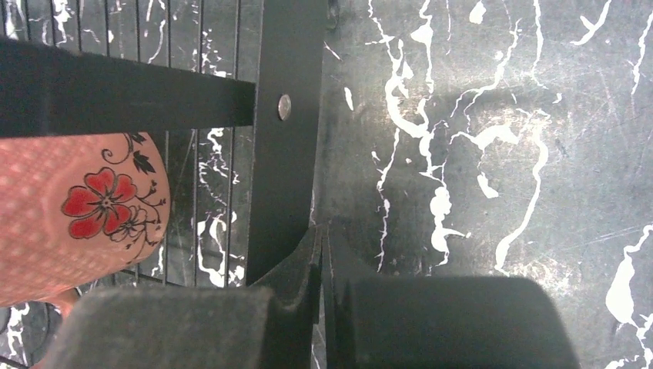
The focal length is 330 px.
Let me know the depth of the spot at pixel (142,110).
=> approx. 7.6 cm
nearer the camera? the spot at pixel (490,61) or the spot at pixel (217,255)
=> the spot at pixel (490,61)
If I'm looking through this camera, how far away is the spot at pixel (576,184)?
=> approx. 12.7 cm
